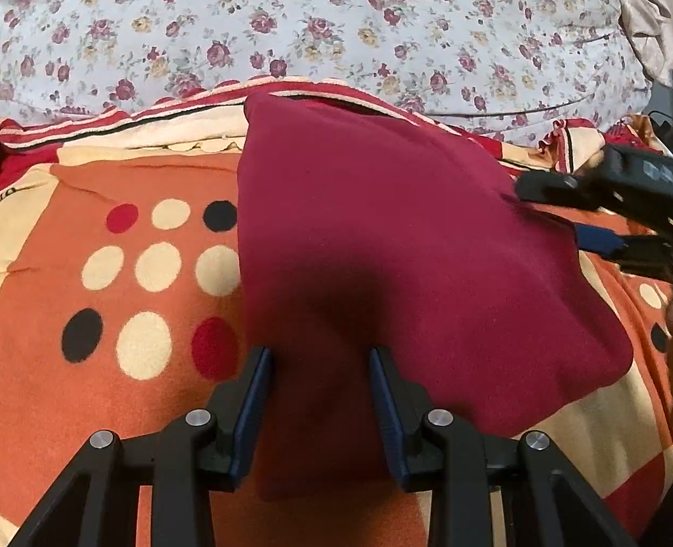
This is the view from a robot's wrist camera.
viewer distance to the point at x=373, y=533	4.2 in
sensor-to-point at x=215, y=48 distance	10.7 in
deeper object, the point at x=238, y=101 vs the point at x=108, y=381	the point at x=238, y=101
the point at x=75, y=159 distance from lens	9.4 in
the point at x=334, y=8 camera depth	11.1 in
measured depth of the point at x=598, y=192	4.7 in
